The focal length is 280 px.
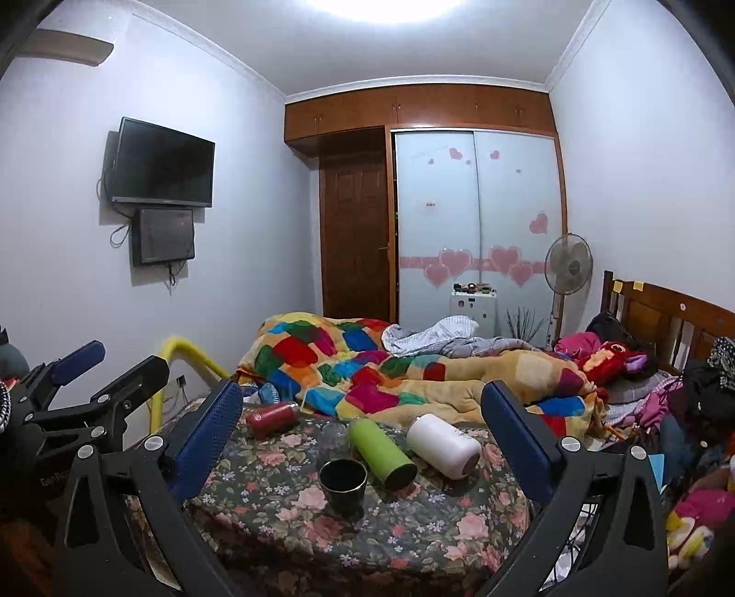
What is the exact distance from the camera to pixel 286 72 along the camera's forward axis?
1.78m

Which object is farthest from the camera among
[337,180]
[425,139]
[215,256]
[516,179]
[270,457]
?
[337,180]

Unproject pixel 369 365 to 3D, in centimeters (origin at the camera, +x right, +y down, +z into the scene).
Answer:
(4.1, 23.3, 106.1)

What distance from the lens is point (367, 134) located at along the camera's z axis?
2356 millimetres

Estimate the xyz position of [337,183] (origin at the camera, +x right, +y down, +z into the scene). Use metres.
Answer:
(-0.238, -1.370, 3.018)

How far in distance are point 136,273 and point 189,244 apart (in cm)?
36.7

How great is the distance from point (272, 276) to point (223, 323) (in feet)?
2.48

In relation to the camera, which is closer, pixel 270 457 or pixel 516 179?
pixel 270 457

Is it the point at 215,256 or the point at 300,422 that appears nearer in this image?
the point at 300,422

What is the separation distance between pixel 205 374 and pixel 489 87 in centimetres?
324.6

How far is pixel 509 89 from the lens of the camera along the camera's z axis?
1.74 metres

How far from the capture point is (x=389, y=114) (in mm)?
2107

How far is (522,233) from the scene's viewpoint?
202.9 cm

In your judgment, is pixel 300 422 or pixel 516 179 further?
pixel 516 179

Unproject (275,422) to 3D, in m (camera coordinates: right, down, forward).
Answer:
(-0.186, 0.267, 0.580)

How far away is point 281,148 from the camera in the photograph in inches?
94.22

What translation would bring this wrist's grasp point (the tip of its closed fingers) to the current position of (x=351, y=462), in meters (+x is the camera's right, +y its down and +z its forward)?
(-0.012, 0.210, 0.263)

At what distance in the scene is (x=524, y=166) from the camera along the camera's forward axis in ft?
6.23

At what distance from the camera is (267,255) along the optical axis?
233.7 cm

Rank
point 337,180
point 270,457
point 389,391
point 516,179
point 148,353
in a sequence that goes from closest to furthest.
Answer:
1. point 270,457
2. point 389,391
3. point 148,353
4. point 516,179
5. point 337,180

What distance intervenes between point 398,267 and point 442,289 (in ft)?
1.37

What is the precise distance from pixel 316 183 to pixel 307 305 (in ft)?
4.67

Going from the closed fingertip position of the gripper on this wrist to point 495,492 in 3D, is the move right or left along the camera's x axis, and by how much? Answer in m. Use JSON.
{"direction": "right", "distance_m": 0.241}

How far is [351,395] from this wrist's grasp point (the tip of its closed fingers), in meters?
0.76

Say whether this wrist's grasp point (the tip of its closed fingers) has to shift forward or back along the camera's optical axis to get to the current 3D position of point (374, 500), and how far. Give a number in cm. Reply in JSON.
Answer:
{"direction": "forward", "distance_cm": 26.7}

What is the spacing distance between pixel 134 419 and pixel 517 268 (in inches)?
111.55

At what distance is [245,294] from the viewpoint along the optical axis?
207.1 cm
